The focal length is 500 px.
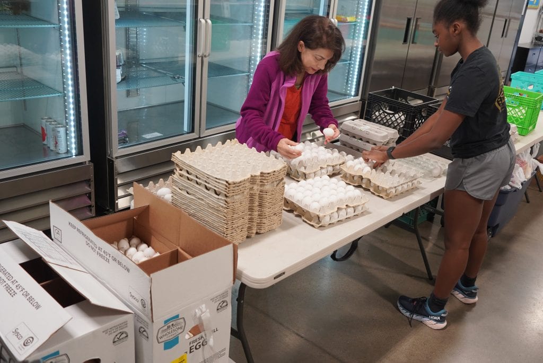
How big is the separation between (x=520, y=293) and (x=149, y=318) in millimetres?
2872

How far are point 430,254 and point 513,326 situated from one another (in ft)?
2.74

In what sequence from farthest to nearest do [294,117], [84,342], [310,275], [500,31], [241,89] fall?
1. [500,31]
2. [241,89]
3. [310,275]
4. [294,117]
5. [84,342]

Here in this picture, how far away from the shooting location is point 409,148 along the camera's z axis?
2375mm

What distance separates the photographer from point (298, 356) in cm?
262

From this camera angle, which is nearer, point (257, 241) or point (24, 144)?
point (257, 241)

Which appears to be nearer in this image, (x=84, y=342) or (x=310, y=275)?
(x=84, y=342)

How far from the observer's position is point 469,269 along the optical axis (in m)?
3.07

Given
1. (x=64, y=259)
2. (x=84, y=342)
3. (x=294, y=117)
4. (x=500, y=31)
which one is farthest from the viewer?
(x=500, y=31)

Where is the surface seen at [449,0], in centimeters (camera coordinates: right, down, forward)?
(77, -79, 216)

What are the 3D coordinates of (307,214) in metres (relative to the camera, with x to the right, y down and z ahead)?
(0.15, 0.14, 2.10)

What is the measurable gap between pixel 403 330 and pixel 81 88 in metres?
2.37

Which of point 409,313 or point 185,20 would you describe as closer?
point 409,313

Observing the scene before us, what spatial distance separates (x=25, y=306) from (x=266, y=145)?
1349 mm

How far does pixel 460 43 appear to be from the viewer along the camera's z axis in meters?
2.24

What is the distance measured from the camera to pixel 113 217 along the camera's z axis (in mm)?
1841

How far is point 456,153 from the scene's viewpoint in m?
2.47

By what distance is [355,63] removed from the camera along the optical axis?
4.95m

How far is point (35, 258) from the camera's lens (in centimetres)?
163

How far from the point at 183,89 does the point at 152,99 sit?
28cm

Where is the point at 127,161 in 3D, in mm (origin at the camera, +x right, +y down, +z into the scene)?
(-959, -131, 3307)

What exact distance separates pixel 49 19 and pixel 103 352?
2.30 metres

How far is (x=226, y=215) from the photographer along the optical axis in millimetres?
1750
